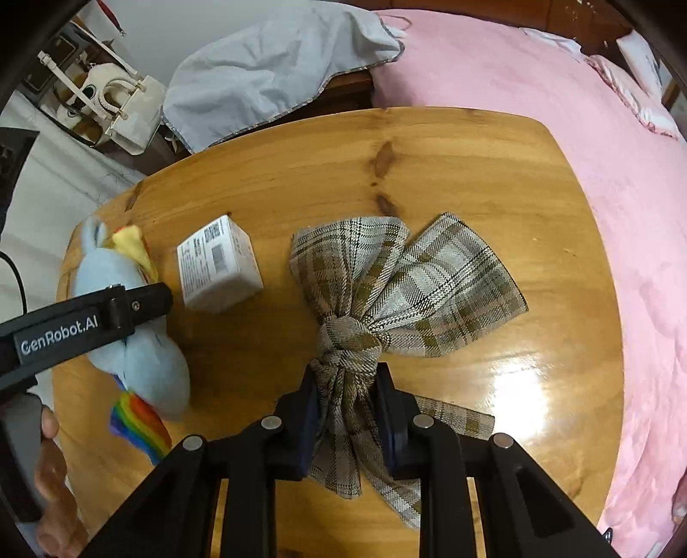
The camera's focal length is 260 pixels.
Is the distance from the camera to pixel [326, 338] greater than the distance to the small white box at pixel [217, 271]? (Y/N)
N
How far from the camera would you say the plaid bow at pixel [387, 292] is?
~5.2 inches
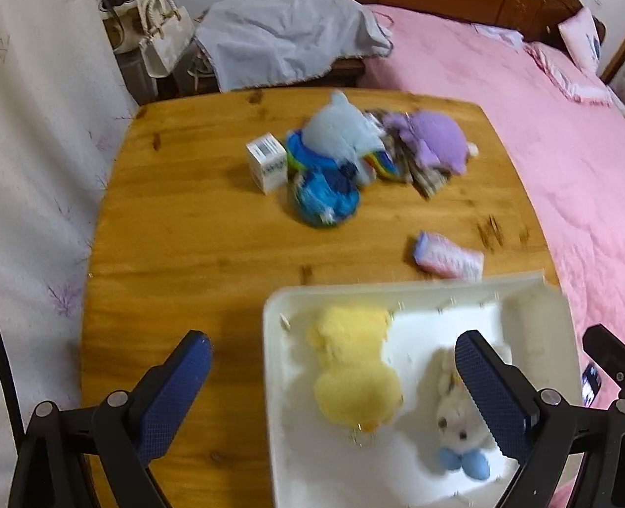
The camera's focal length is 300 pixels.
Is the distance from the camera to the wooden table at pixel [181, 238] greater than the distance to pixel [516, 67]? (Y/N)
N
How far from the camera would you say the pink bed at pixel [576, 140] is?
~24.0 inches
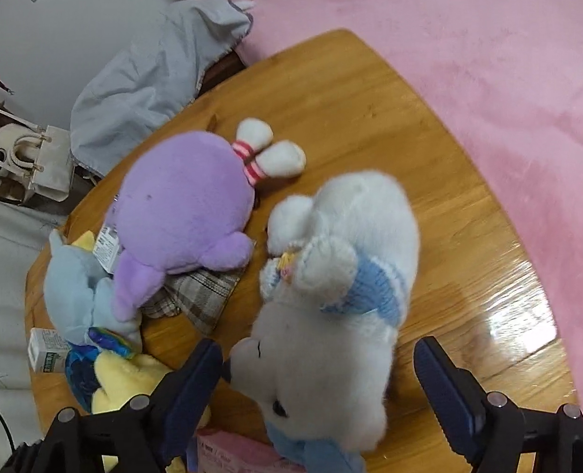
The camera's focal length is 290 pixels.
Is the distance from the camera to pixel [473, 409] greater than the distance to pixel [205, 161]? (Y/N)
N
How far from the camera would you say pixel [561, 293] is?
~6.9 inches
